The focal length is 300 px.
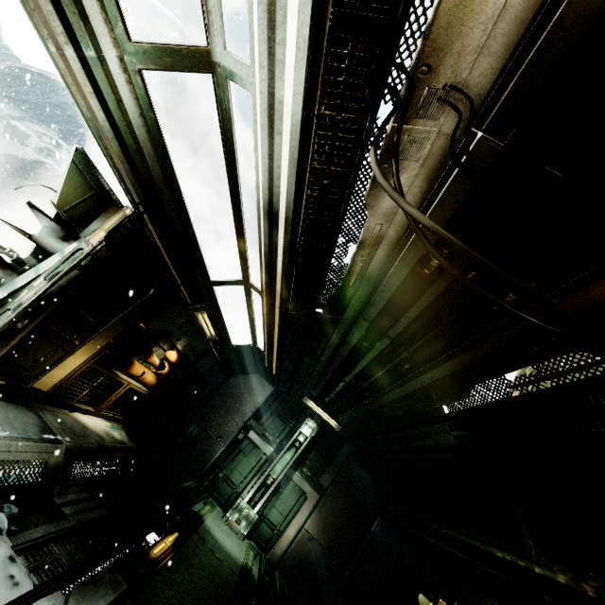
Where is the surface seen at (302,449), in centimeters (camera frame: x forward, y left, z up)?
(1048, 2, -509)

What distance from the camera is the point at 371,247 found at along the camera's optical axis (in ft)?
12.2

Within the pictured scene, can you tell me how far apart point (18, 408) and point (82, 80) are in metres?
4.10

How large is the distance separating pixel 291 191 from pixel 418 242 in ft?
5.37

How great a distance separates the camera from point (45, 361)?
13.7 feet

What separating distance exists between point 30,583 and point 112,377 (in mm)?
3561

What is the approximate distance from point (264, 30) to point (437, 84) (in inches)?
49.2

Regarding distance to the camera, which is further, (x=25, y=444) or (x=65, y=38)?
(x=25, y=444)

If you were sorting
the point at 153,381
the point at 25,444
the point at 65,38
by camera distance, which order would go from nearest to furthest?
the point at 65,38
the point at 25,444
the point at 153,381

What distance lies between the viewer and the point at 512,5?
5.61ft

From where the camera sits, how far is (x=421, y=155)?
259 cm

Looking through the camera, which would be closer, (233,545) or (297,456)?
(233,545)

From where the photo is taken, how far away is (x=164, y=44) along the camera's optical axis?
239 cm

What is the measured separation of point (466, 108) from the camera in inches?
85.8

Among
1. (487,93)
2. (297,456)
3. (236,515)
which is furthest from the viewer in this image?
(297,456)

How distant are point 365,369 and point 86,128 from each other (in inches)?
2750

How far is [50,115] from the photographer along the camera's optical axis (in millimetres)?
50062

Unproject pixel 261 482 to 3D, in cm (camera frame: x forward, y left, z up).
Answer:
(1007, 137, -599)

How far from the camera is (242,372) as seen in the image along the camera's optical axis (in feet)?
38.0

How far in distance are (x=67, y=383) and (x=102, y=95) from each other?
14.1ft

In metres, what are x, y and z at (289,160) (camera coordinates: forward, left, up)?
(2.77, 0.12, 1.30)

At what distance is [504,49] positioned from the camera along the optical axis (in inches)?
73.0

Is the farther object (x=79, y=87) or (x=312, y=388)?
(x=312, y=388)
